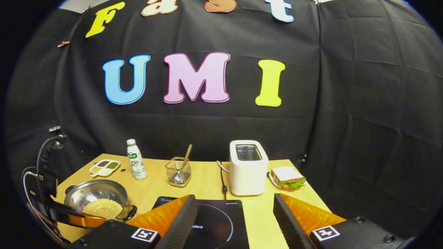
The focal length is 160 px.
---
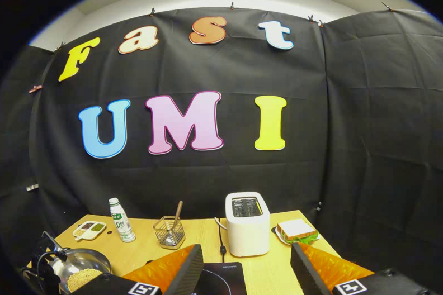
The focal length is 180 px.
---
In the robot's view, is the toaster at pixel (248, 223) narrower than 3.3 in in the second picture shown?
No
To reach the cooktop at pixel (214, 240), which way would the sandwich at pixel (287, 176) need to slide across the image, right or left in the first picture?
Left
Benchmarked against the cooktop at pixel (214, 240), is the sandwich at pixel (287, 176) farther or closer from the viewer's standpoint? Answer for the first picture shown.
Farther
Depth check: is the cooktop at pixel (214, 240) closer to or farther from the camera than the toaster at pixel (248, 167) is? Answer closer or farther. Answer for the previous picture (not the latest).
Closer
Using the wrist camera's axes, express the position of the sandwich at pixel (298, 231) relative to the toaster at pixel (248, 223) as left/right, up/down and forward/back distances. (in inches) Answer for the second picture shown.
Right 6.9 in, then down 2.8 in, then forward 3.4 in
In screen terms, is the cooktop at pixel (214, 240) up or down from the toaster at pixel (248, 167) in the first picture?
Down
